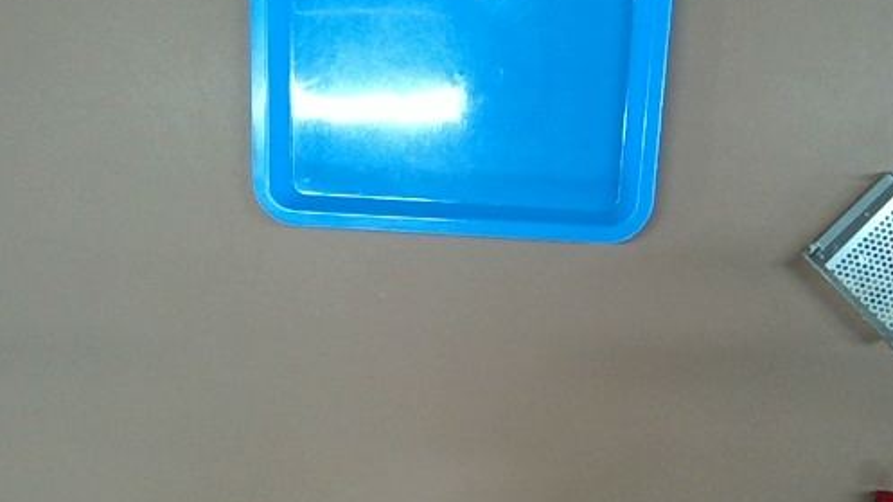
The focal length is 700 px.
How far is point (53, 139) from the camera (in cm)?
60.2
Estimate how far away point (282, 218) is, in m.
0.584
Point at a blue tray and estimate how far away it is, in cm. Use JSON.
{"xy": [460, 45], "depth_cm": 58.0}
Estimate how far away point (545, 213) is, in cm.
59.8
